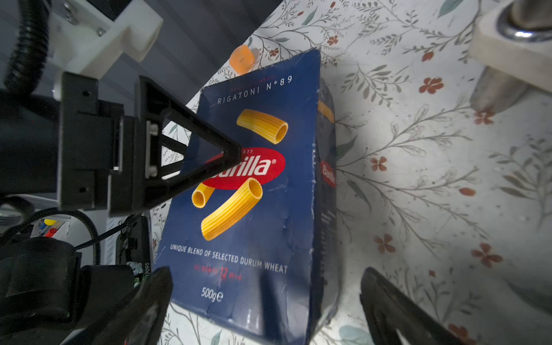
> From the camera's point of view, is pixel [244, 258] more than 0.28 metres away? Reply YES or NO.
NO.
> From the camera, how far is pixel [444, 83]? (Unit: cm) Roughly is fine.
About 16 centimetres from the camera.
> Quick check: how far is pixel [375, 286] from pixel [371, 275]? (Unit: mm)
5 millimetres
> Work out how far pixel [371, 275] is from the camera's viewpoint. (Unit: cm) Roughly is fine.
Somewhere near 9 centimetres.
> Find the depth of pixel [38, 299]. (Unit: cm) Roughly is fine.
Its depth is about 18 centimetres.
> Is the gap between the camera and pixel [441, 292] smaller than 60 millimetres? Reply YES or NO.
NO.
